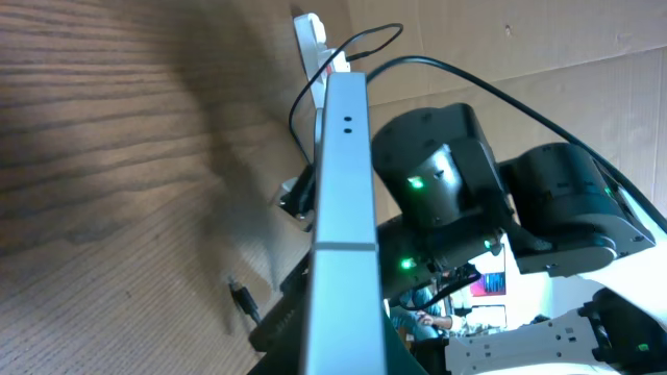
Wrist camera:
Check whether the distance from the camera to the spot at pixel [246, 18] is below 700 millimeters. Return a boolean.
Answer: True
How far from the spot at pixel [370, 351] is the spot at pixel [80, 17] in mm? Digits only.
Answer: 235
What's the length of the vector from the spot at pixel [385, 269] to the spot at pixel [274, 26] in mm? Digits only.
Answer: 347
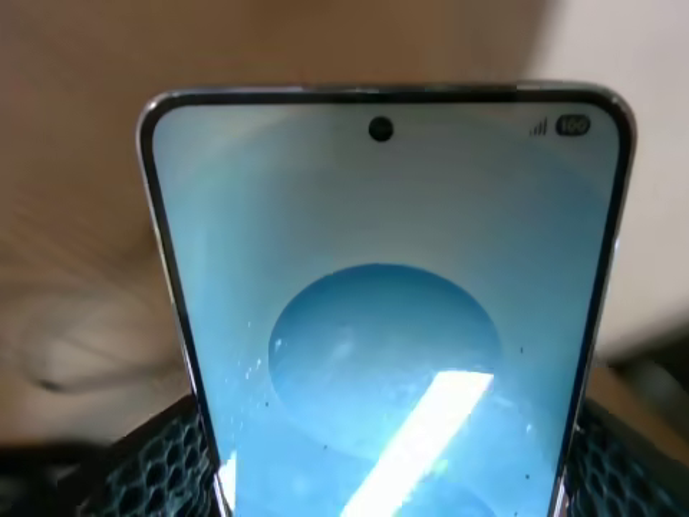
Check whether the distance from the camera to the spot at pixel [373, 112] is below 50 millimeters. Return a boolean.
Answer: False
How far from the spot at pixel [373, 112] is the spot at pixel [203, 444] in mm? Digits only.
Answer: 73
What's the length of the vector from the spot at pixel [530, 430] to the spot at pixel [461, 331] in mm? Digits only.
Answer: 25
